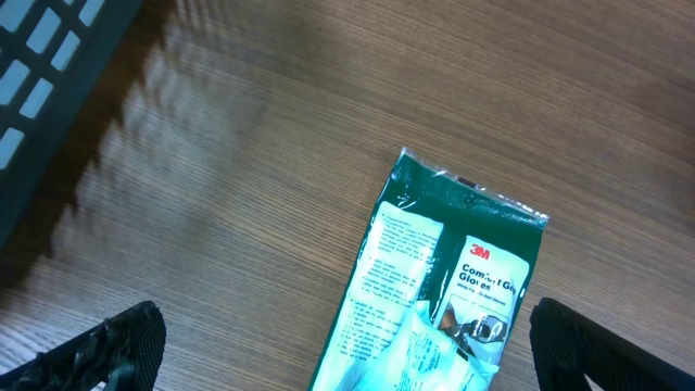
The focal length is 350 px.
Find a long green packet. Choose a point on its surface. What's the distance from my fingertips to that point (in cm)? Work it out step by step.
Where the fingertips would meet: pixel (345, 321), depth ≈ 9.5 cm
Long green packet: pixel (447, 254), depth ≈ 26.8 cm
Ahead = object depth - fingertip depth = 26.8 - 9.5 = 17.3 cm
Right of the fingertips ≈ 7.6 cm
Down from the fingertips ≈ 1.1 cm
Distance = √(ahead² + right² + down²) = √(17.3² + 7.6² + 1.1²) = 18.9 cm
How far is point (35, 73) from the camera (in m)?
0.215
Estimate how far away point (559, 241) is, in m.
0.293
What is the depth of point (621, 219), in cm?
30.2
